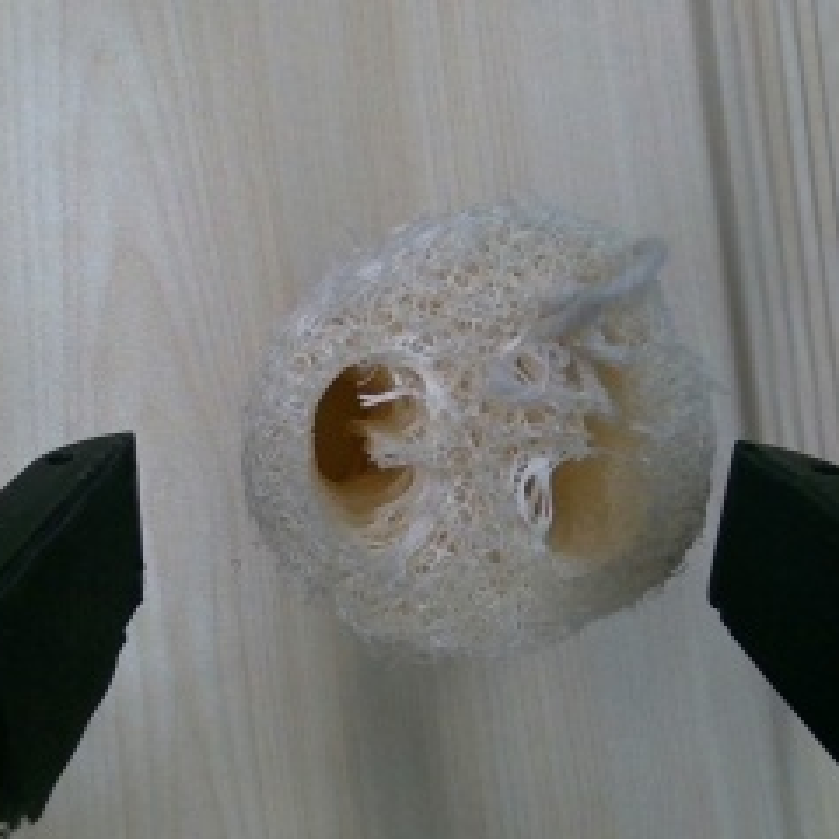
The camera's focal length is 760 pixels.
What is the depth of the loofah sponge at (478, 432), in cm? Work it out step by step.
Physical size: about 6.0 cm
Edges: (248, 484), (705, 382)
Size in pixels = sqrt((705 - 248)^2 + (484 - 382)^2) = 468 px
Distance from the camera = focal length * physical size / size in pixels = 760 * 6.0 / 468 = 9.7 cm
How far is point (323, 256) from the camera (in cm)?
17.6
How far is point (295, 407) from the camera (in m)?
0.097
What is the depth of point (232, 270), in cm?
17.5
